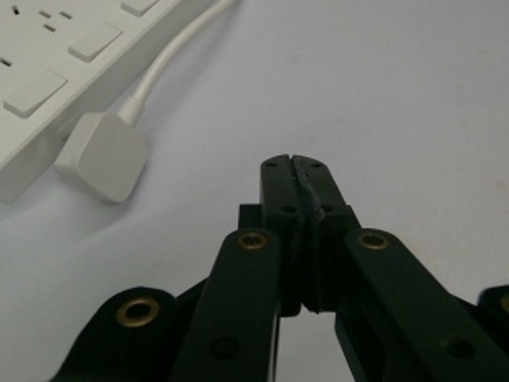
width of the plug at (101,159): 3.7 cm
